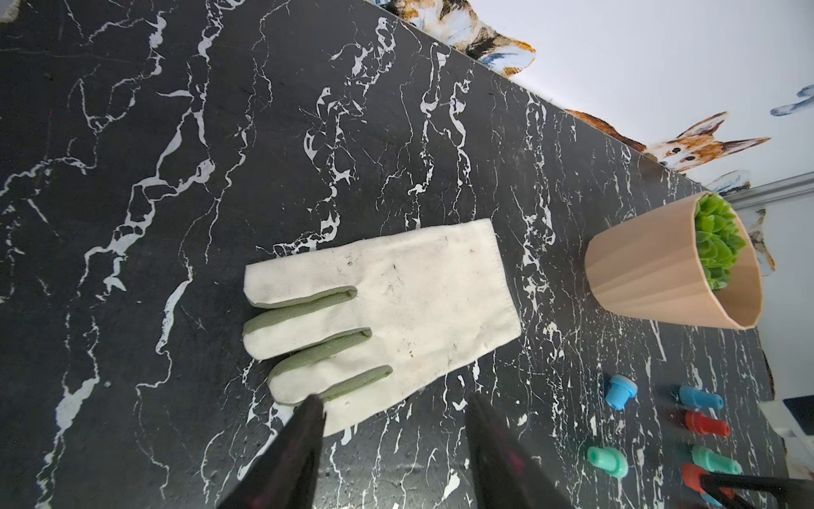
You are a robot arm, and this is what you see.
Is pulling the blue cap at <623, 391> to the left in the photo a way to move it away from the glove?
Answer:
no
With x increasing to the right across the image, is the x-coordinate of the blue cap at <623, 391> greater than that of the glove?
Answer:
yes
